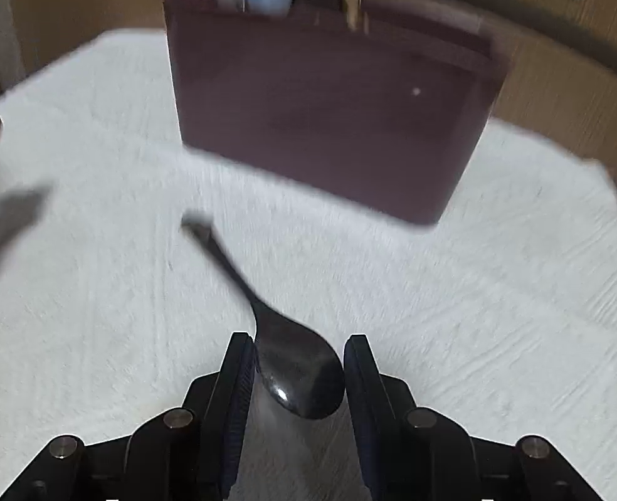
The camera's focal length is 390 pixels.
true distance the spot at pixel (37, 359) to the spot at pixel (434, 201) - 22 cm
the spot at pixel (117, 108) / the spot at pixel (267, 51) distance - 17 cm
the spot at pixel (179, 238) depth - 20 cm
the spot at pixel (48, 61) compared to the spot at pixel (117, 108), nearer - the spot at pixel (117, 108)
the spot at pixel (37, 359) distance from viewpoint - 14 cm
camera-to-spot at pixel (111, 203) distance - 21 cm
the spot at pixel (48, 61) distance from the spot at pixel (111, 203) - 51 cm
